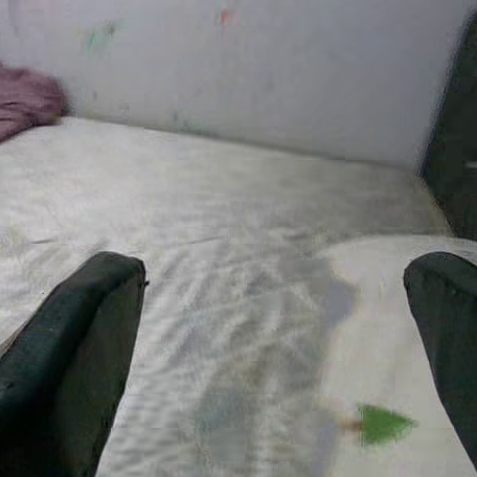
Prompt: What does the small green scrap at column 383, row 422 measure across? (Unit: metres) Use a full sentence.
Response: A grasp on the small green scrap at column 383, row 422 requires a jaw opening of about 0.028 metres.

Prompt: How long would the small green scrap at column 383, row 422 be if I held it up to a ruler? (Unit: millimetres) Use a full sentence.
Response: The estimate for the length of the small green scrap at column 383, row 422 is 46 millimetres.

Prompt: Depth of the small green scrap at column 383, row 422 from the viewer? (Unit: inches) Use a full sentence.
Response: Looking through the camera, the small green scrap at column 383, row 422 is about 14.1 inches away.

